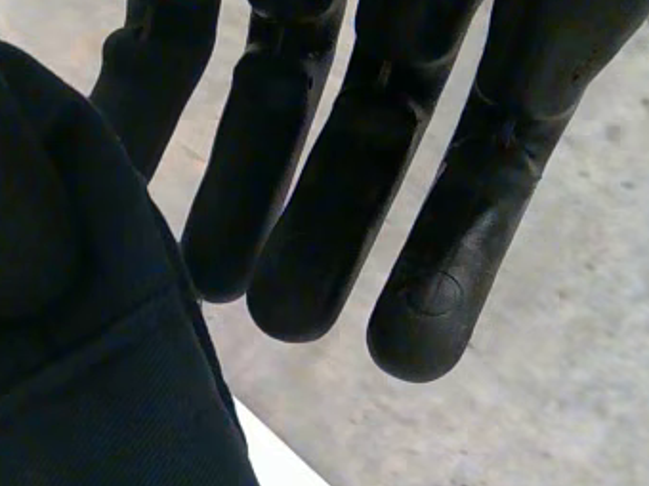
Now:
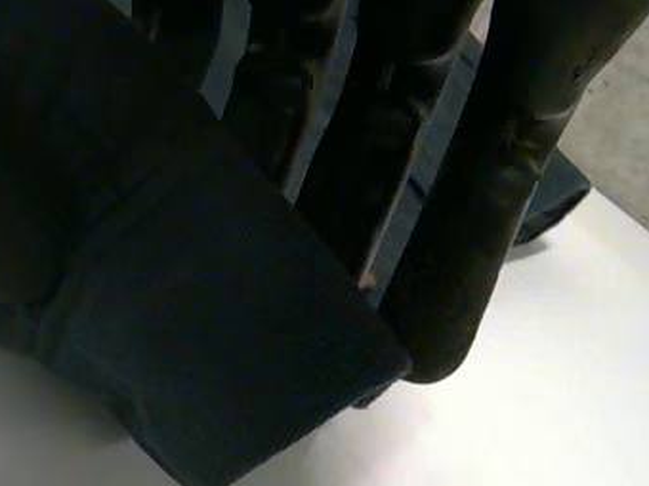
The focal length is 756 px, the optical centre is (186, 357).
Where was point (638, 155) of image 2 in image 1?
out of view
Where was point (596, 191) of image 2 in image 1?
out of view
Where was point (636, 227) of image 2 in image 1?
out of view
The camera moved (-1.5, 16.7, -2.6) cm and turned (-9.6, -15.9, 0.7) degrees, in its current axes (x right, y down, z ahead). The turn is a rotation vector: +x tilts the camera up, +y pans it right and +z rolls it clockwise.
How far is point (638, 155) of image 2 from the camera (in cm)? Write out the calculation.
In image 1: out of view, so can't triangulate
Estimated depth ≈ 59.7 cm
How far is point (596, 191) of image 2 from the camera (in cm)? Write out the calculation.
In image 1: out of view, so can't triangulate
Estimated depth ≈ 61.8 cm
